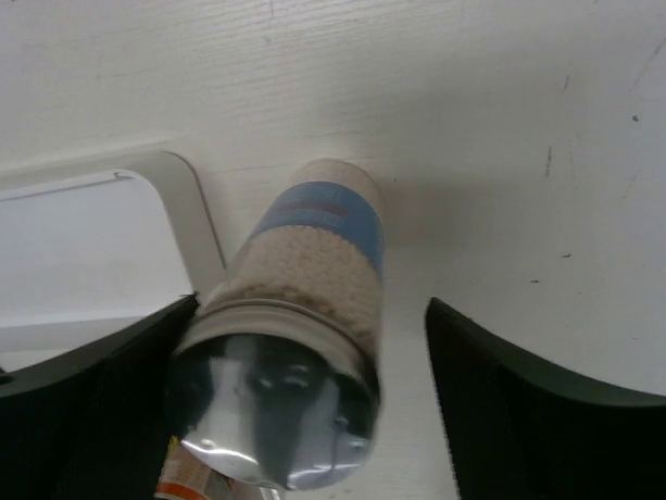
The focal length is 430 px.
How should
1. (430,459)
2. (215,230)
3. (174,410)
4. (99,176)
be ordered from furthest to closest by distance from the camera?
(430,459), (215,230), (99,176), (174,410)

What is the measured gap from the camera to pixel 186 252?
0.22m

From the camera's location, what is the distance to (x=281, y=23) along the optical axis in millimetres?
201

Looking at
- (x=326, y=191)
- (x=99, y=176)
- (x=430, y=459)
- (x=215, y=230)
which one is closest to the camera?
(x=326, y=191)

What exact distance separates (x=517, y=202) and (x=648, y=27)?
9.1cm

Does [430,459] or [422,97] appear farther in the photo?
[430,459]

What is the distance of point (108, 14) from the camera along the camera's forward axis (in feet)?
0.68

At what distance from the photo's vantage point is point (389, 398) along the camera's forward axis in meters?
0.30

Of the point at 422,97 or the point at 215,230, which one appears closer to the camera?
the point at 422,97

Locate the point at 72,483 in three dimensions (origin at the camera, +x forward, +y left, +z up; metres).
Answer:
(0.076, 0.048, -0.043)

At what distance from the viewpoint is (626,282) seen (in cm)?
23.8

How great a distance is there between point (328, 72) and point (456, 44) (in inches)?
2.39

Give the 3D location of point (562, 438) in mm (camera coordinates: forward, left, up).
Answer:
(63, -34, -28)

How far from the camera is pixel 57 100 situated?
9.02 inches

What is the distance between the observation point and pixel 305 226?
0.14m

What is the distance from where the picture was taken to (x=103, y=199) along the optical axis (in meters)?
0.25

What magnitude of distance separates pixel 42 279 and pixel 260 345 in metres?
0.26

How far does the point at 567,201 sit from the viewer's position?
22.2cm

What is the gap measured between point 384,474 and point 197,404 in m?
0.28

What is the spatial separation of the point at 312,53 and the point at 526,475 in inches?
7.57

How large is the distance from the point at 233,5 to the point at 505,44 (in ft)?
0.42

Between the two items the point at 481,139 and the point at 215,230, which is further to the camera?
the point at 215,230

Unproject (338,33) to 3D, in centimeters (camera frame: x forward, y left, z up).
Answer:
(20.0, -0.2, 10.1)
